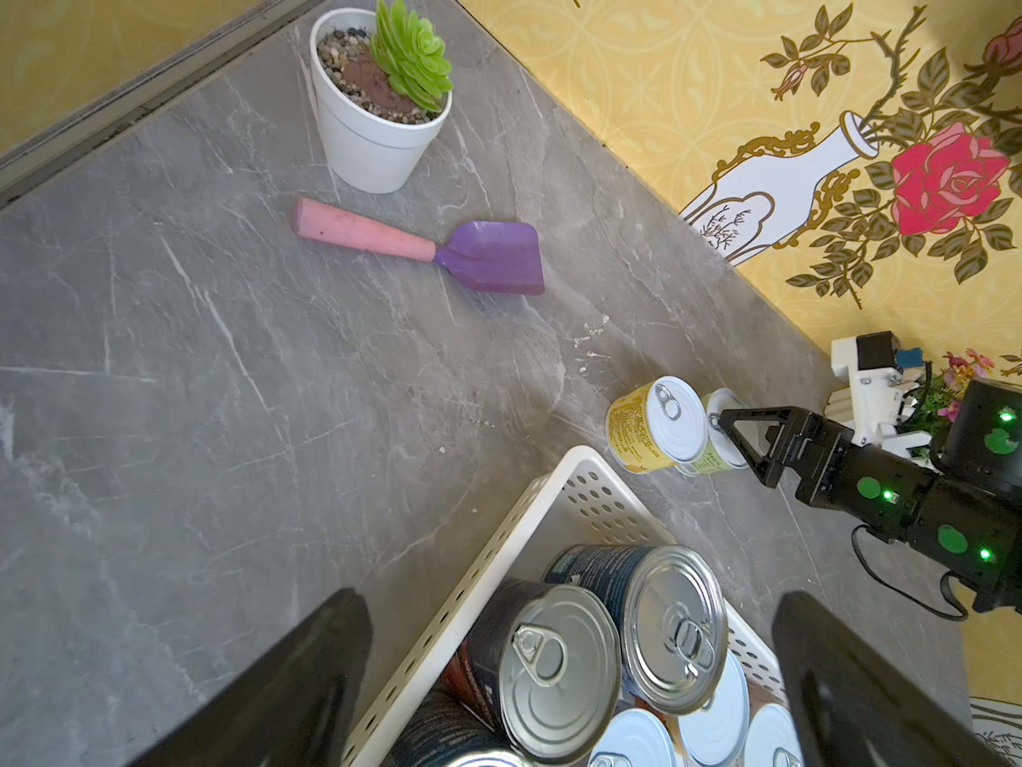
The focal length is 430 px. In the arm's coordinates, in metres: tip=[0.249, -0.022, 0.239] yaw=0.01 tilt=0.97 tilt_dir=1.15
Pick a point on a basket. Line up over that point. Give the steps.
Basket: at (576, 504)
Where the gripper would land: (379, 574)
Offset right in the picture ≈ 0.142 m
Offset up in the picture ≈ 0.048 m
Picture right, in the arm's axes = (cos(yaw), sin(yaw)) = (cos(0.01), sin(0.01)) = (1.000, 0.010)
Picture up, in the arm's axes = (-sin(yaw), cos(yaw)) = (-0.010, 1.000)
Move = offset right × picture right + offset up × picture up = 0.142 × (1.000, 0.010) + 0.048 × (-0.010, 1.000) = (0.142, 0.049) m
Target = tip + move = (0.249, -0.022) + (0.142, 0.049) = (0.391, 0.027) m
Distance to move = √(0.142² + 0.049²) = 0.150 m
Lined up already (within 0.02 m)? 0.150 ≥ 0.02, so no
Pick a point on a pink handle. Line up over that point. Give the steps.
Pink handle: at (320, 222)
Where the gripper would land: (379, 574)
Offset right in the picture ≈ -0.076 m
Offset up in the picture ≈ 0.216 m
Picture right, in the arm's axes = (cos(yaw), sin(yaw)) = (cos(0.01), sin(0.01)) = (1.000, 0.010)
Picture up, in the arm's axes = (-sin(yaw), cos(yaw)) = (-0.010, 1.000)
Move = offset right × picture right + offset up × picture up = -0.076 × (1.000, 0.010) + 0.216 × (-0.010, 1.000) = (-0.078, 0.215) m
Target = tip + move = (0.249, -0.022) + (-0.078, 0.215) = (0.171, 0.193) m
Distance to move = √((-0.078)² + 0.215²) = 0.229 m
Lined up already (within 0.02 m)? 0.229 ≥ 0.02, so no
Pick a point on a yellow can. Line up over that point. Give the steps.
Yellow can: at (657, 419)
Where the gripper would land: (379, 574)
Offset right in the picture ≈ 0.202 m
Offset up in the picture ≈ 0.114 m
Picture right, in the arm's axes = (cos(yaw), sin(yaw)) = (cos(0.01), sin(0.01)) = (1.000, 0.010)
Picture up, in the arm's axes = (-sin(yaw), cos(yaw)) = (-0.010, 1.000)
Move = offset right × picture right + offset up × picture up = 0.202 × (1.000, 0.010) + 0.114 × (-0.010, 1.000) = (0.201, 0.116) m
Target = tip + move = (0.249, -0.022) + (0.201, 0.116) = (0.450, 0.094) m
Distance to move = √(0.201² + 0.116²) = 0.232 m
Lined up already (within 0.02 m)? 0.232 ≥ 0.02, so no
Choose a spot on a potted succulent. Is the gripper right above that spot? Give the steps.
Potted succulent: at (380, 68)
Where the gripper would land: (379, 574)
Offset right in the picture ≈ -0.060 m
Offset up in the picture ≈ 0.306 m
Picture right, in the arm's axes = (cos(yaw), sin(yaw)) = (cos(0.01), sin(0.01)) = (1.000, 0.010)
Picture up, in the arm's axes = (-sin(yaw), cos(yaw)) = (-0.010, 1.000)
Move = offset right × picture right + offset up × picture up = -0.060 × (1.000, 0.010) + 0.306 × (-0.010, 1.000) = (-0.063, 0.305) m
Target = tip + move = (0.249, -0.022) + (-0.063, 0.305) = (0.186, 0.283) m
Distance to move = √((-0.063)² + 0.305²) = 0.311 m
Lined up (within 0.02 m)? 0.311 ≥ 0.02, so no
